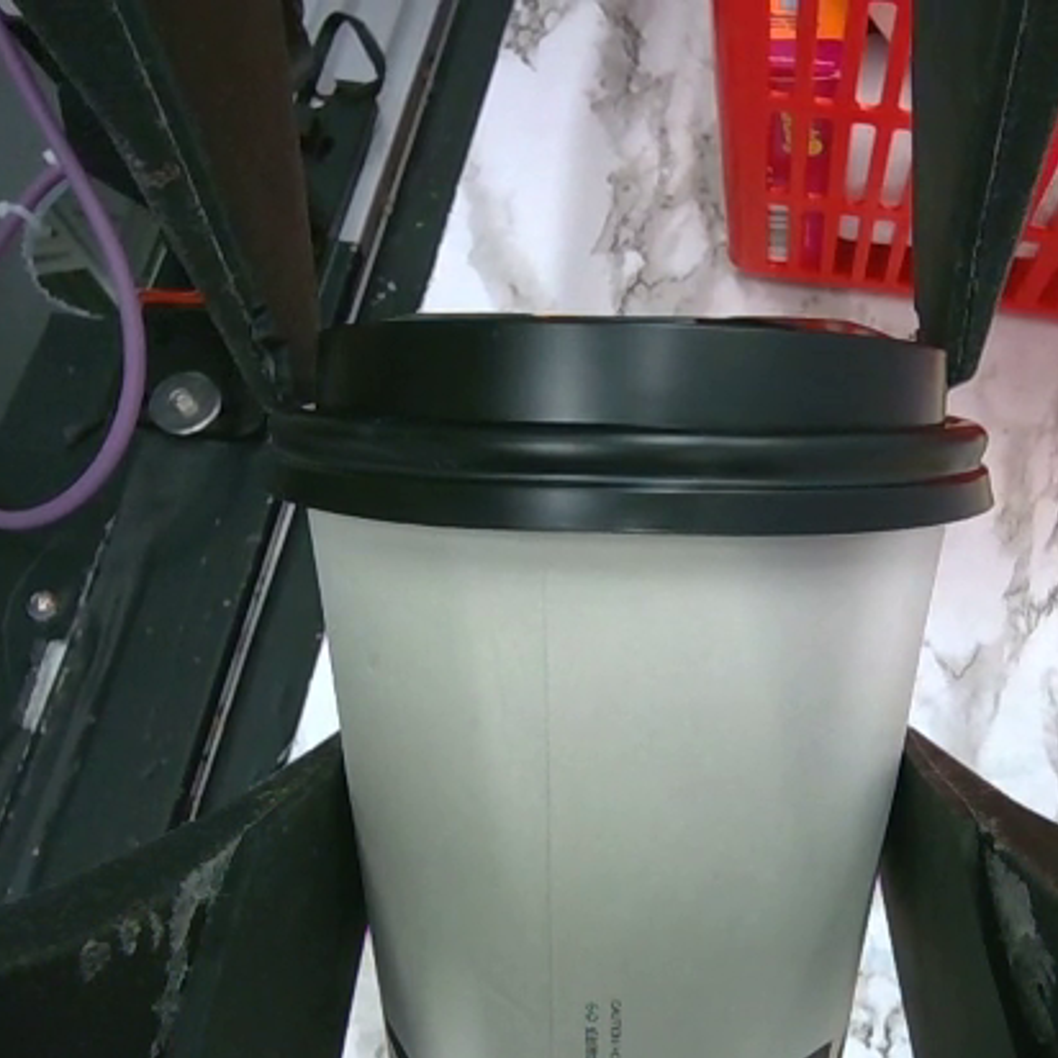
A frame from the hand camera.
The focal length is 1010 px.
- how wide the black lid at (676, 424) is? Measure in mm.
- Best guess: 19 millimetres.
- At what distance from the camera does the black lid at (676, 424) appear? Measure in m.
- It's 0.092 metres away.
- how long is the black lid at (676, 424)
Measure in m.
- I'd put the black lid at (676, 424) at 0.075 metres.
